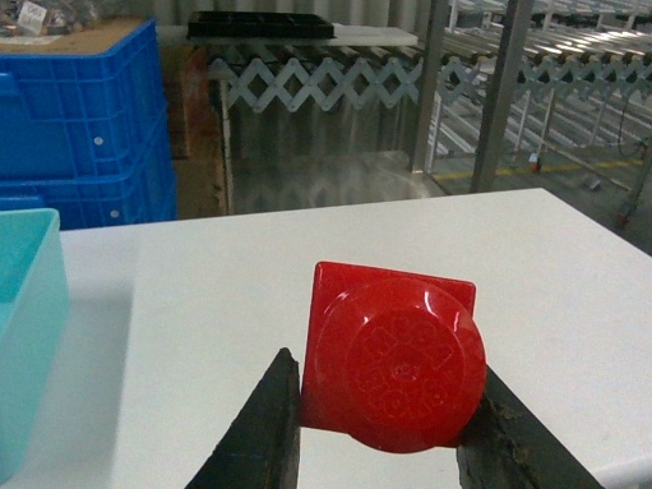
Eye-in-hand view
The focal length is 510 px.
Quick check: the glossy red plastic stud block at x=394, y=350 wider than 1 cm? Reply YES or NO. YES
If I'm looking through this camera, how far away is the glossy red plastic stud block at x=394, y=350? Reply in plain English. Around 7.8 cm.
